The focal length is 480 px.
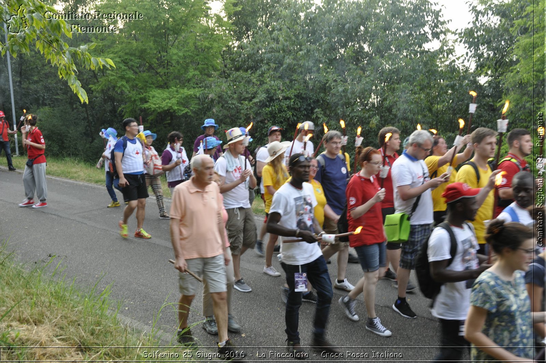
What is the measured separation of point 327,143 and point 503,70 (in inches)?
360

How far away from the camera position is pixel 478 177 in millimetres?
4871

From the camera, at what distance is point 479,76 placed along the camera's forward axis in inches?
535

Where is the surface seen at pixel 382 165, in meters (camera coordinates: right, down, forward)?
(1.19, -0.17, 5.24)

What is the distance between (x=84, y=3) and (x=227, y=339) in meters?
26.4

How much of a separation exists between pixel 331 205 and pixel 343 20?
39.5ft

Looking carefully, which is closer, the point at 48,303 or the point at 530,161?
the point at 48,303

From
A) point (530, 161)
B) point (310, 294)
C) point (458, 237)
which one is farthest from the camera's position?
point (530, 161)

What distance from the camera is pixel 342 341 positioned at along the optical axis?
448 cm

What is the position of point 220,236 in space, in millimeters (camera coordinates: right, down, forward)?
(-479, 499, 4410)

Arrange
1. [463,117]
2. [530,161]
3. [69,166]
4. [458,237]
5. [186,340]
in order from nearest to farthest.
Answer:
[458,237] → [186,340] → [530,161] → [463,117] → [69,166]

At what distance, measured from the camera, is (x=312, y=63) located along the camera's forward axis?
16812mm

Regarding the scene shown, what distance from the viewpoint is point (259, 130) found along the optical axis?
18.0m

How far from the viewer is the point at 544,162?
161 inches

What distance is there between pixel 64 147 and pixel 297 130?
811 inches

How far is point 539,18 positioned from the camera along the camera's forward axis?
9.77 m

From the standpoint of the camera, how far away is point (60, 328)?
13.0 feet

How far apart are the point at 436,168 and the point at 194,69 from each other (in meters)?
15.6

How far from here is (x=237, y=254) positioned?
5.50 metres

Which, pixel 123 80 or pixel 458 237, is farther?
pixel 123 80

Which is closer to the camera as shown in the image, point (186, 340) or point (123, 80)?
point (186, 340)

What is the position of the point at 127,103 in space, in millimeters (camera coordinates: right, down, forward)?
(-6943, -3719, 22969)

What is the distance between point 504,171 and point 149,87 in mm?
17358
